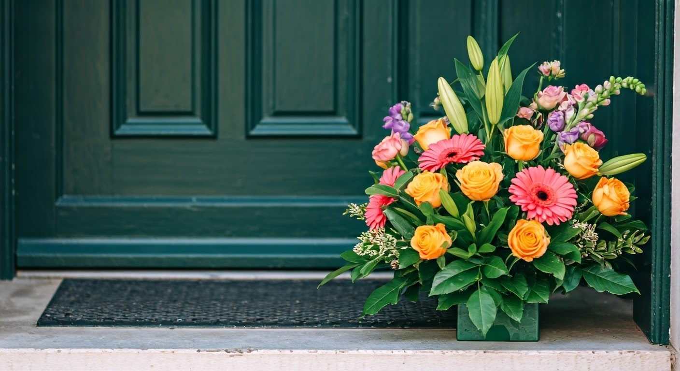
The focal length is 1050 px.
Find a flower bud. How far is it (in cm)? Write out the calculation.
Location: (494, 93)
Edges: (493, 124), (494, 58)
Span in the image = √((494 − 493)² + (124 − 58)²) = 66 px
True span ≈ 9.4 cm
Depth = focal length × true span ÷ span in the image = 1050 × 9.4 ÷ 66 = 149.5 cm
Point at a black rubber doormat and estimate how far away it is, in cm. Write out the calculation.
Location: (234, 306)
Edges: (51, 303), (452, 313)
Span in the image = √((452 − 51)² + (313 − 303)²) = 401 px
True span ≈ 66.6 cm
Depth = focal length × true span ÷ span in the image = 1050 × 66.6 ÷ 401 = 174.4 cm
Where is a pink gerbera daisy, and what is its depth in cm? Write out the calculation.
Location: (451, 151)
Edges: (418, 161), (482, 143)
Span in the image = √((482 − 418)² + (161 − 143)²) = 66 px
True span ≈ 9.4 cm
Depth = focal length × true span ÷ span in the image = 1050 × 9.4 ÷ 66 = 149.5 cm
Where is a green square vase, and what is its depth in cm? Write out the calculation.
Location: (500, 326)
Edges: (456, 328), (538, 324)
Span in the image = √((538 − 456)² + (328 − 324)²) = 82 px
True span ≈ 11.8 cm
Depth = focal length × true span ÷ span in the image = 1050 × 11.8 ÷ 82 = 151.1 cm
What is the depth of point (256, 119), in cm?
198.4
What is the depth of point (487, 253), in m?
1.480
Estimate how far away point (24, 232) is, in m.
1.982
